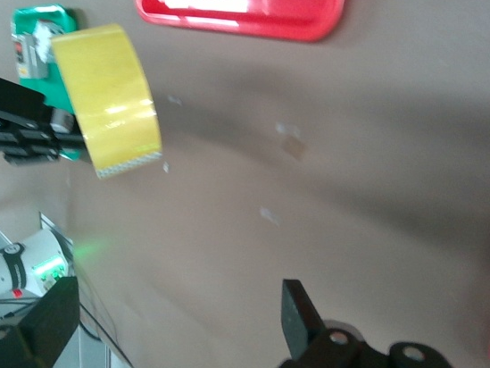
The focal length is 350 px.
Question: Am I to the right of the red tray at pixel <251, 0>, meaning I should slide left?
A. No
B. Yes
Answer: A

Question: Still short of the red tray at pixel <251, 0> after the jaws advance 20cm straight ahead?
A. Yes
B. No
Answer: A

